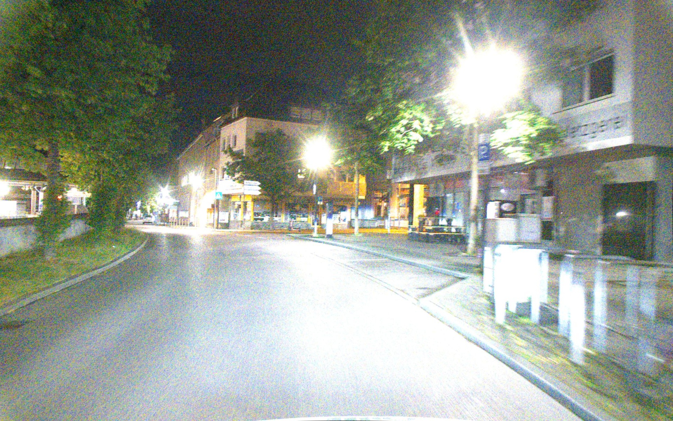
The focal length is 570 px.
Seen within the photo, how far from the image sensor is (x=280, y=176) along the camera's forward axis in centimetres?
4618

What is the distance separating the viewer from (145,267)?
15.1 meters

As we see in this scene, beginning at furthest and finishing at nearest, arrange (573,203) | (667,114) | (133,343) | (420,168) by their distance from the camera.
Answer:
(420,168)
(573,203)
(667,114)
(133,343)

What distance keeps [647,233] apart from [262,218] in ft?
131

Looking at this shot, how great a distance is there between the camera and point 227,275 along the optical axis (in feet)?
44.0

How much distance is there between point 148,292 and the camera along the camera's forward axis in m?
10.5

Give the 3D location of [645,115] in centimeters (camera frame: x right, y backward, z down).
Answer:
(840, -1567, -242)

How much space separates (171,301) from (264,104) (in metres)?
45.0

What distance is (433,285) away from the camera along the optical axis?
1181 cm

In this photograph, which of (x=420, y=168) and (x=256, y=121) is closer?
(x=420, y=168)

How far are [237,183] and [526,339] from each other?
47.9 metres

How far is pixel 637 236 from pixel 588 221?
2454mm

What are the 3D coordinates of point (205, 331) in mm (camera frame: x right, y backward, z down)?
(-1745, -7213, 1514)

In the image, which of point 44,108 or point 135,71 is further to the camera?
point 135,71

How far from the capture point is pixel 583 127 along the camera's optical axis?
17.6 m

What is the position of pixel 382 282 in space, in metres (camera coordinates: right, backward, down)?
(0.88, -12.40, 1.57)

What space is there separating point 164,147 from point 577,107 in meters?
18.8

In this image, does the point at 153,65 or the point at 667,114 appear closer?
the point at 153,65

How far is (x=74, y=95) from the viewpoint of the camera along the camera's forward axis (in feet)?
41.1

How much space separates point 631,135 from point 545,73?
287cm

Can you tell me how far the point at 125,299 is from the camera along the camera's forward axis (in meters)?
9.62

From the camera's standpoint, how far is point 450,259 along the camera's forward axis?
17124 mm

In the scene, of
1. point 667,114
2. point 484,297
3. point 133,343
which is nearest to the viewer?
point 133,343
